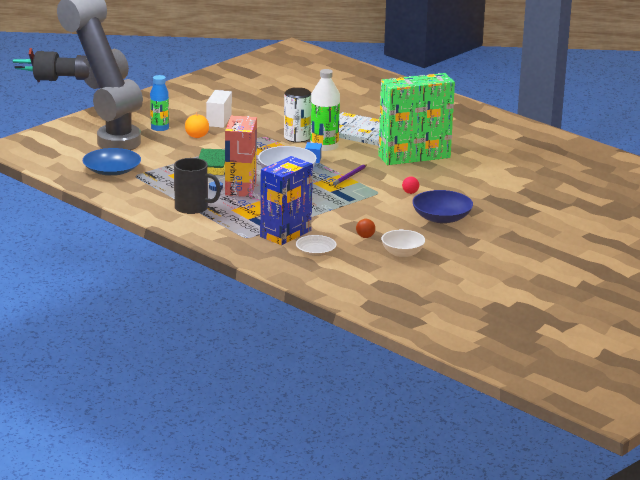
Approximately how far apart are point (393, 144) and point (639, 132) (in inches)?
79.67

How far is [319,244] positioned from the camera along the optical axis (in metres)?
4.116

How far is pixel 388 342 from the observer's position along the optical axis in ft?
12.344

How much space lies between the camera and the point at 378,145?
182.07 inches

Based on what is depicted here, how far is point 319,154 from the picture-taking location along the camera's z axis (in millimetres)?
4511

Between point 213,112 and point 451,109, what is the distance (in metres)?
0.605

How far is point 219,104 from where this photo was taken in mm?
4679

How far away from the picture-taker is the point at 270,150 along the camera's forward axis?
4481mm

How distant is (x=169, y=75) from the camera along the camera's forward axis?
668.5 centimetres

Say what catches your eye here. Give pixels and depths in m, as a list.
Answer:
- box (219,108): 4.684 m
- bottle (159,104): 4.645 m

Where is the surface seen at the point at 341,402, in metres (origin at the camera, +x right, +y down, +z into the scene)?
(0.053, 0.403, 4.700)

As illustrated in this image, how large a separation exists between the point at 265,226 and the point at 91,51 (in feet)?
2.325

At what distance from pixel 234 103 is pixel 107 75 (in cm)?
44.6

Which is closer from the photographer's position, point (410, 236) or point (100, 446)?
point (410, 236)

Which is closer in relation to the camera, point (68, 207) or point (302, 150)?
point (302, 150)

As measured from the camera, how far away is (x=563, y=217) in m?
4.279

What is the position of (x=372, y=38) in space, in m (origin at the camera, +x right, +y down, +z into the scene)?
(0.195, -0.747, 7.026)

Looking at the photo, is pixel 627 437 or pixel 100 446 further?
pixel 100 446
